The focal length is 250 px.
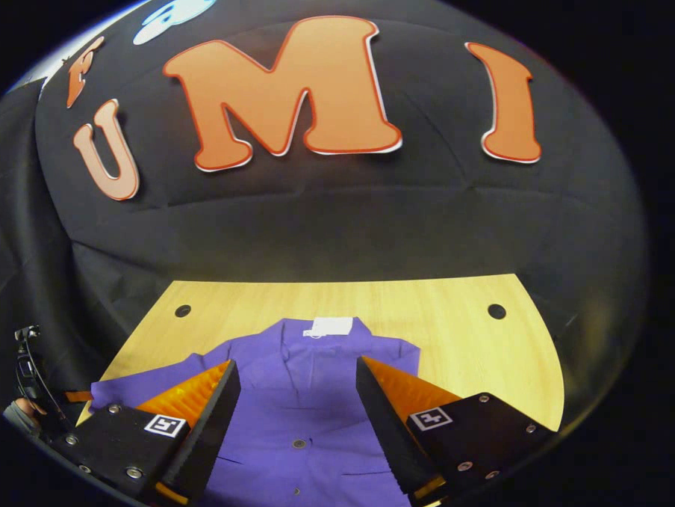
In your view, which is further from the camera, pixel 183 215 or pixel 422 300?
pixel 422 300

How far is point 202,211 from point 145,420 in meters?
0.516

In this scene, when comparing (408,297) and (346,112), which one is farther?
(408,297)

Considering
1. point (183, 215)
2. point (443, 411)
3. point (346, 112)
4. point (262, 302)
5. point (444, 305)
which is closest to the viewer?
point (443, 411)

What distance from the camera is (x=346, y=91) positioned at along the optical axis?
0.951 feet

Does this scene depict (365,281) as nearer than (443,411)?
No

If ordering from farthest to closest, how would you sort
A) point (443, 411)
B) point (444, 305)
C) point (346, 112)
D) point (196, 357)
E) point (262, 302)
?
point (262, 302), point (444, 305), point (196, 357), point (346, 112), point (443, 411)

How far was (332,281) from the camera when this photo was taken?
64.8 cm

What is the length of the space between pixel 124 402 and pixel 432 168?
0.816 meters

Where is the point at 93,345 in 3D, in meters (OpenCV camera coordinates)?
(-1.005, 0.448, 0.538)

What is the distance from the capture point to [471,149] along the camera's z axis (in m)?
0.342

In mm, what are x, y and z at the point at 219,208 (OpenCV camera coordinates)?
(-249, -115, 467)

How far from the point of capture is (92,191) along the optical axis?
0.395m

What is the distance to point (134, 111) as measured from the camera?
0.273 m

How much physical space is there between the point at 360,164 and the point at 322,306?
379 millimetres

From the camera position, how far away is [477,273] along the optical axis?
0.598 metres

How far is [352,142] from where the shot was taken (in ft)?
1.169

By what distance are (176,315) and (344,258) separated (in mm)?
504

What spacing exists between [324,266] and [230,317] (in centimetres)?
28.4

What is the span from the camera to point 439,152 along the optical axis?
14.04 inches

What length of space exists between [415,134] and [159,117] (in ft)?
1.544

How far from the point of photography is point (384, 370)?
125 mm

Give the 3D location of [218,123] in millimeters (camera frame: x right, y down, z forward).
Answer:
(-191, -263, 323)
